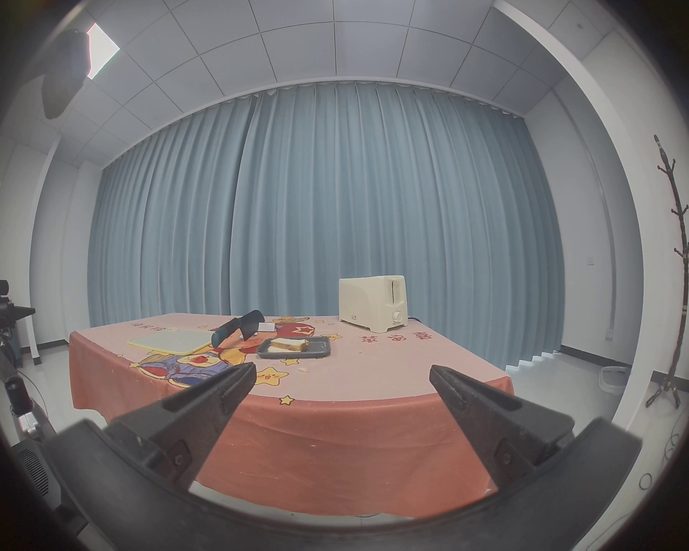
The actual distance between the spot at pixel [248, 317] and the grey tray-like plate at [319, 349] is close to 23.9 cm.
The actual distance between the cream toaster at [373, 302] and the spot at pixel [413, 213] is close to 98.0 cm.
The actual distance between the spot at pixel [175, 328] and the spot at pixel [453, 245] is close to 160.6 cm.
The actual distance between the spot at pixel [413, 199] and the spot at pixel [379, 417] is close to 134.9 cm.
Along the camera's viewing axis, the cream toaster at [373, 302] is 51.4 cm out.
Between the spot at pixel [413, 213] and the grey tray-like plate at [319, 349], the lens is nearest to the grey tray-like plate at [319, 349].
